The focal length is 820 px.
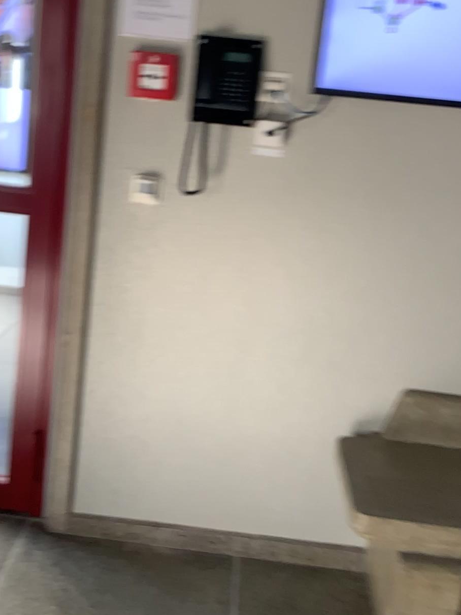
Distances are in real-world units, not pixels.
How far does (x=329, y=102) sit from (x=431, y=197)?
42cm

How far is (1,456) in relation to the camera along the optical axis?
311cm

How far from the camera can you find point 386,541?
2151 millimetres

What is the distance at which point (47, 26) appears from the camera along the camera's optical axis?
2422 millimetres

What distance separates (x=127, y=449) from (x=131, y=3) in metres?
1.39

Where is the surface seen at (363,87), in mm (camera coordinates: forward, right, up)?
(2311, 381, 628)

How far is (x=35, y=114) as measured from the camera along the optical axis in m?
2.51

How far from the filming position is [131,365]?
261cm

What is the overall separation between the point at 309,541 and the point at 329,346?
0.66 m

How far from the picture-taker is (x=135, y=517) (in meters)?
2.73

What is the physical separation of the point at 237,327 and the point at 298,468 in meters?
0.50

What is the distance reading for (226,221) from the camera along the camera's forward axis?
249 centimetres

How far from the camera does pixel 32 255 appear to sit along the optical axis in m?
2.59

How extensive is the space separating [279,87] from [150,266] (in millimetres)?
671

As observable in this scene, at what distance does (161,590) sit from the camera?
248cm

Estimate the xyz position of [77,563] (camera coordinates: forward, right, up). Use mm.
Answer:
(2562, -468, -781)

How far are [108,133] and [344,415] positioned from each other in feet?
3.75

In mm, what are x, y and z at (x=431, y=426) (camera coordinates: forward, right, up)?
(2552, 615, -361)
